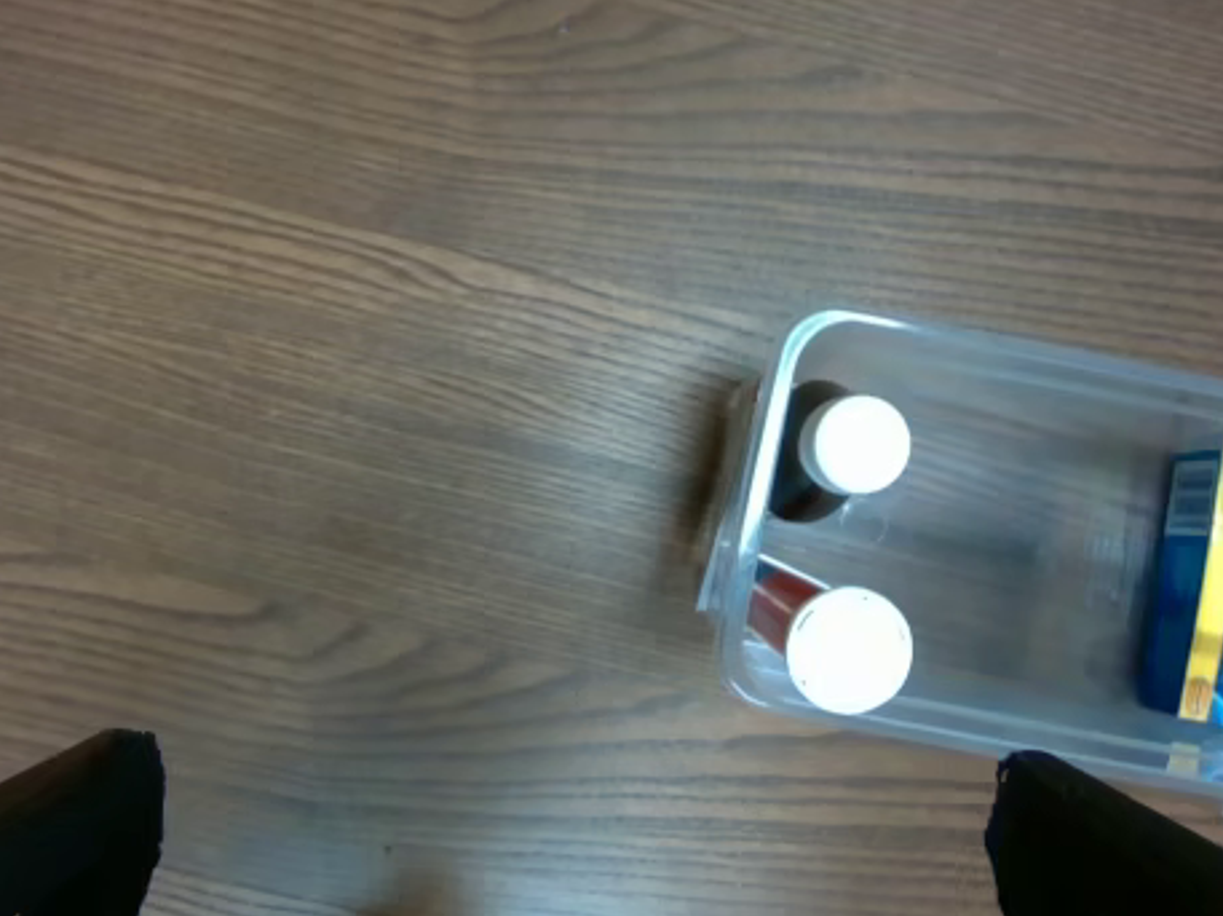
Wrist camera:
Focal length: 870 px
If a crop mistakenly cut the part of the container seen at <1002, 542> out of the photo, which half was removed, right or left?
right

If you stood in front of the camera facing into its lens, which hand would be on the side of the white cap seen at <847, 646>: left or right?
left

